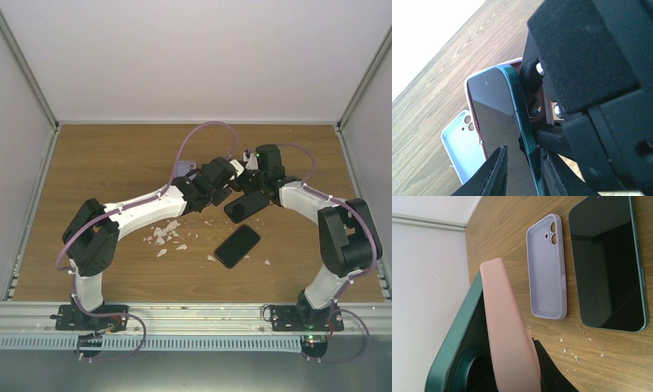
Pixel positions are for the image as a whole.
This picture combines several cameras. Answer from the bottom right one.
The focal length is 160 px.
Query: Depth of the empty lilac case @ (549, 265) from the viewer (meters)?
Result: Approx. 0.244 m.
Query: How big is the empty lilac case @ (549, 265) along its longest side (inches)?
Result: Approx. 6.0 in.
